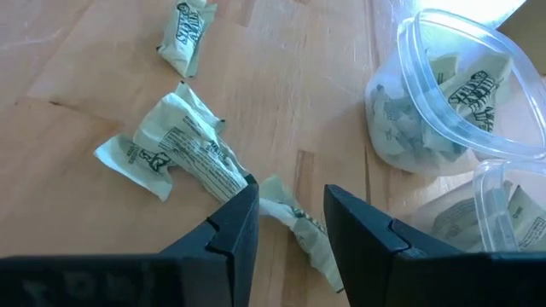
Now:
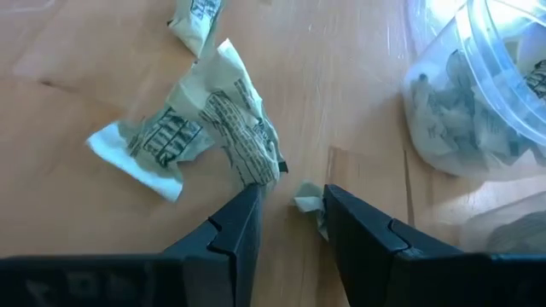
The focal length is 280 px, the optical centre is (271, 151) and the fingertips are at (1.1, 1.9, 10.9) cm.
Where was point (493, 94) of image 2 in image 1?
[425, 107]
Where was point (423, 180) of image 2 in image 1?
[381, 177]
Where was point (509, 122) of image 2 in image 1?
[439, 130]
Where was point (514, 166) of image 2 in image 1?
[457, 162]
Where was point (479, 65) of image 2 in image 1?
[415, 83]
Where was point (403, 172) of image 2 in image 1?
[363, 170]
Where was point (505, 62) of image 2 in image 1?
[431, 82]
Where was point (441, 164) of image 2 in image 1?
[397, 162]
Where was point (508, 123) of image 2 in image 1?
[438, 131]
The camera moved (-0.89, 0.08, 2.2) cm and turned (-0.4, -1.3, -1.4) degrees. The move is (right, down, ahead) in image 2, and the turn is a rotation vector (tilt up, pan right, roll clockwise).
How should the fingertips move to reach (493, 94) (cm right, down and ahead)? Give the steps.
Same point in image 1: (425, 107)
Lens distortion: small
Corrected for the turn = (425, 107) rotated by (0.4, 1.3, 1.4) degrees = (435, 108)
Parallax in x = 435 − 493 = -58 px
Pixels from centre = 435 − 271 = 164 px
Depth = (focal length × move right − pixels from centre × move ahead) ÷ parallax = (280 × (-0.89) − 164 × 2.2) ÷ (-58) = (-249.2 − 360.8) ÷ (-58) = -610 ÷ (-58) = 10.5 cm
Right of the camera ≈ 8.5 cm
Down from the camera ≈ -2.2 cm
From the fingertips = (right, down, depth) − fingertips = (8.5, -2.2, 10.5) − (1.1, 1.9, 10.9) = (7.4, -4.1, -0.4) cm
Between the fingers? no
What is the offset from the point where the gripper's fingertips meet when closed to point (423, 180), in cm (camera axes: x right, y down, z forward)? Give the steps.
Same point in image 1: (381, 177)
Lens distortion: small
Corrected for the turn = (381, 177) rotated by (0.4, 1.3, 1.4) degrees = (388, 178)
Parallax in x = 388 − 423 = -35 px
Pixels from centre = 388 − 271 = 117 px
Depth = (focal length × move right − pixels from centre × move ahead) ÷ parallax = (280 × (-0.89) − 117 × 2.2) ÷ (-35) = (-249.2 − 257.4) ÷ (-35) = -506.6 ÷ (-35) = 14.5 cm
Right of the camera = (x − centre x) × depth ÷ focal length = (423 − 271) × 14.5 ÷ 280 = 7.9 cm
Down from the camera = (y − centre y) × depth ÷ focal length = (180 − 151) × 14.5 ÷ 280 = 1.5 cm
From the fingertips = (right, down, depth) − fingertips = (7.9, 1.5, 14.5) − (1.1, 1.9, 10.9) = (6.8, -0.4, 3.6) cm
Between the fingers? no
